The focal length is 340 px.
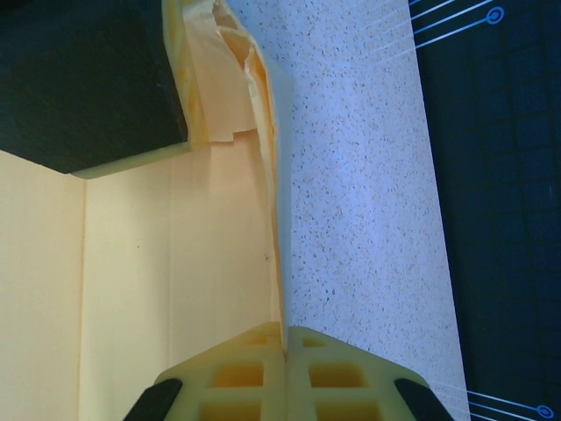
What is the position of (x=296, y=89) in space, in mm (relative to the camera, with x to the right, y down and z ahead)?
(12, -96, 266)

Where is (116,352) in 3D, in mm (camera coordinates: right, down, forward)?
(-74, 62, 152)

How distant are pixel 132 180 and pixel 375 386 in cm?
13.6

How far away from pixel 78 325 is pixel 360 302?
230 millimetres

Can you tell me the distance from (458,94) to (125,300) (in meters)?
0.452

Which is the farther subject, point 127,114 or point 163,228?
point 163,228

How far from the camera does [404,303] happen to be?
371 millimetres

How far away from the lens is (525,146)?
1.314 feet

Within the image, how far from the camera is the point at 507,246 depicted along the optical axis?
0.435 m

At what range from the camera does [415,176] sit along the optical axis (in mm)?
411

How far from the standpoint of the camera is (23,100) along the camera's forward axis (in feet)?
0.216

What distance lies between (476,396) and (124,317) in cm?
55.1

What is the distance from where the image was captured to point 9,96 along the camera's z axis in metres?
0.065

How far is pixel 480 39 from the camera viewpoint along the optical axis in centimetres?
40.7

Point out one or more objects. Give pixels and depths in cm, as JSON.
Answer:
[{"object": "paper box", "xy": [175, 263], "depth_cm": 16.4}]

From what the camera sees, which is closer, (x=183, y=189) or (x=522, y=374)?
(x=183, y=189)

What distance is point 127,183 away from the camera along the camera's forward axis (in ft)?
0.512

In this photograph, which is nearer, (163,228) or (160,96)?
(160,96)
